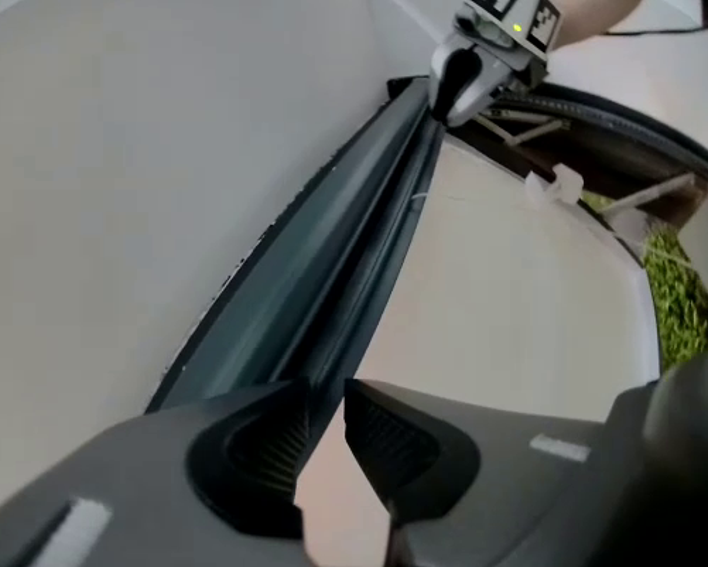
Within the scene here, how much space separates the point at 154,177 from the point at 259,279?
11.8cm

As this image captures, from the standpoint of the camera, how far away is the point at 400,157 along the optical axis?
0.670ft

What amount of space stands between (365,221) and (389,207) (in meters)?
0.039

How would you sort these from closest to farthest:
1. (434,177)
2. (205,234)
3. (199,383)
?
1. (199,383)
2. (205,234)
3. (434,177)

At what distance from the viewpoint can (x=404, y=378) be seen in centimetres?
22.1

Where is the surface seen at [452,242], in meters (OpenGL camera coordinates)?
(0.151, 0.061, -0.310)

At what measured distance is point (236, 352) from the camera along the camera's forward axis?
0.109m

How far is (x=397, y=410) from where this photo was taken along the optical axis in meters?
0.068

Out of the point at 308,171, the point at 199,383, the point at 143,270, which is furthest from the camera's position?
the point at 308,171

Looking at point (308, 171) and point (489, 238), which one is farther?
point (489, 238)

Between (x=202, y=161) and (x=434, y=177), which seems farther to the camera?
(x=434, y=177)

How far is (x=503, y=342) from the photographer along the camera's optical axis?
0.251 m

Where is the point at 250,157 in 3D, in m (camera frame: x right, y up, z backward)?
(-0.102, 0.128, -0.180)

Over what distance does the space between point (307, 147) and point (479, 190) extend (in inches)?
13.34

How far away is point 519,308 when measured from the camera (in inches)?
10.85

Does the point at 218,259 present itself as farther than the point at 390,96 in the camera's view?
No

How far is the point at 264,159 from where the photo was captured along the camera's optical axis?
19.5 cm

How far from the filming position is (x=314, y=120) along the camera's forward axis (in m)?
0.242

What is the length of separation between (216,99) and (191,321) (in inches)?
8.17

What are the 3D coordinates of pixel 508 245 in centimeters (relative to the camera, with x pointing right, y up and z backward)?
(26.3, 6.3, -32.5)

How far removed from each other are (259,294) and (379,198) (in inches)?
4.87

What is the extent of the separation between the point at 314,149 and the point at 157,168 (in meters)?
0.204

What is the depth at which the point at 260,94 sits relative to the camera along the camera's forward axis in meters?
0.162
